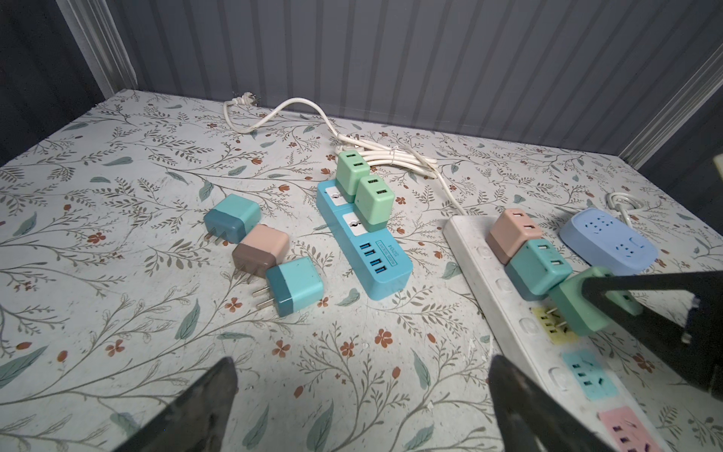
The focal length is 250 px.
> If the gripper were lined up over the teal plug located at (295, 281) but meant to reach the mint-green cube-shaped charger plug located at (538, 269), which way should it shift in the image, right or left?
right
> To drag a cursor across this photo from the mint-green cube-shaped charger plug located at (538, 269) to the teal plug located at (295, 281), which way would you move the mouse, left or right?
left
